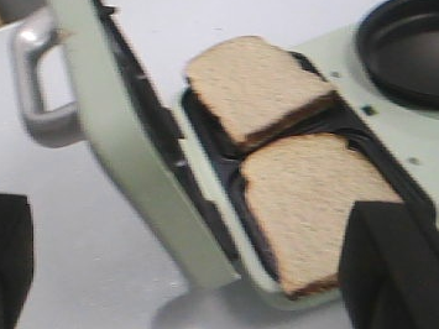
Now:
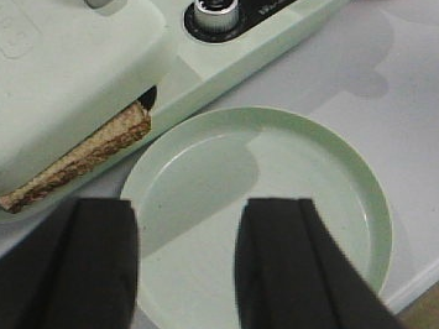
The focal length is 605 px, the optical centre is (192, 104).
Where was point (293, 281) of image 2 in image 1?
on the gripper
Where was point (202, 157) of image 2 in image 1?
out of view
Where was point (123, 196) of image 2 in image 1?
hidden
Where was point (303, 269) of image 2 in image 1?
on the gripper
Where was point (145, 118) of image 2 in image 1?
hidden
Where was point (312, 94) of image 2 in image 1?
out of view
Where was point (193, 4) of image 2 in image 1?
out of view
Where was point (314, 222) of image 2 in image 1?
on the gripper
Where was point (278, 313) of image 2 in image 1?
on the gripper
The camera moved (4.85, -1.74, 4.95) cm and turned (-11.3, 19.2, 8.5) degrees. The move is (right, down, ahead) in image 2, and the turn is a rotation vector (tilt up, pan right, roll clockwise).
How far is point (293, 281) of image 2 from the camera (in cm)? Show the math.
Same point in image 1: it moves with the camera, so can't triangulate
Estimated depth ≈ 9.0 cm
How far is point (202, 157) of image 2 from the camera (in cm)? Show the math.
Same point in image 1: out of view, so can't triangulate
Estimated depth ≈ 45.6 cm
